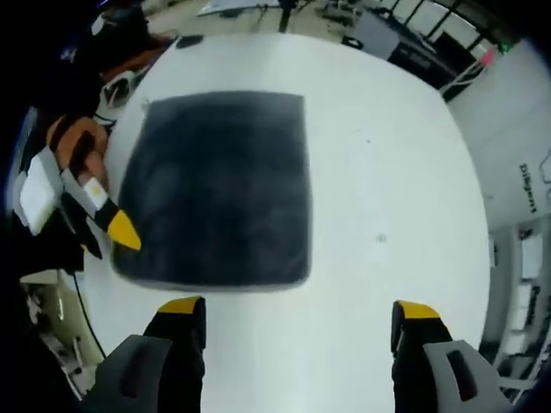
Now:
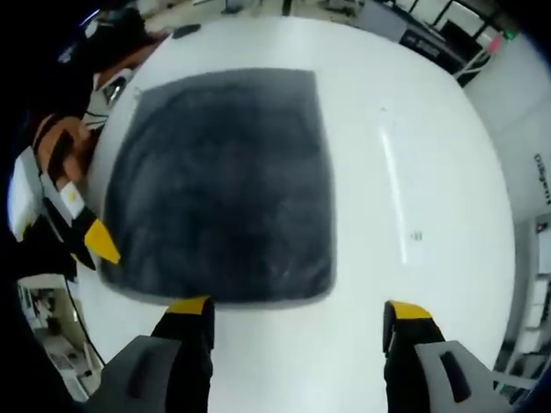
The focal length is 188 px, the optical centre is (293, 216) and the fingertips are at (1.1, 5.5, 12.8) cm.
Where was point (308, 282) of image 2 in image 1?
[288, 271]
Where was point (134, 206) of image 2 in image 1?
[145, 205]
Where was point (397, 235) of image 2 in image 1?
[368, 237]
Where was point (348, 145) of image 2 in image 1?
[327, 162]
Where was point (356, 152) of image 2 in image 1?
[333, 168]
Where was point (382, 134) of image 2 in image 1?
[358, 151]
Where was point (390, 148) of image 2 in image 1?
[364, 164]
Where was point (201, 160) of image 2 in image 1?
[202, 169]
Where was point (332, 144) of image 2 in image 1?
[313, 162]
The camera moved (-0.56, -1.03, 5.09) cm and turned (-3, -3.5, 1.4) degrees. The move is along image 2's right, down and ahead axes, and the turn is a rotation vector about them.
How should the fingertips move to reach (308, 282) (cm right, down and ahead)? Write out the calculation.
In image 1: (288, 271)
Lens distortion: small
With the camera's turn undone = (288, 271) rotated by (3, 3.5, -1.4) degrees = (301, 260)
Disparity in y = 260 - 282 = -22 px
Pixels from centre = 260 - 216 = 44 px
Depth = (focal length * move down - pixels from centre * move ahead) / disparity = (188 * (-1.03) - 44 * 5.09) / (-22) = (-193.64 - 223.96) / (-22) = -417.6 / (-22) = 19.0 cm
Right of the camera ~ 1.6 cm
Down from the camera ~ 7.0 cm
Offset = (right, down, depth) - fingertips = (1.6, 7.0, 19.0) - (1.1, 5.5, 12.8) = (0.5, 1.5, 6.2) cm
Is that point where the fingertips would close? no
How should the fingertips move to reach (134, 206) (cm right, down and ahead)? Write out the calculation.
In image 1: (145, 205)
Lens distortion: too large to triangulate
Estimated depth ~ 18.3 cm
Right of the camera ~ -21.3 cm
Down from the camera ~ -1.3 cm
Offset = (right, down, depth) - fingertips = (-21.3, -1.3, 18.3) - (1.1, 5.5, 12.8) = (-22.4, -6.8, 5.5) cm
Is that point where the fingertips would close? no
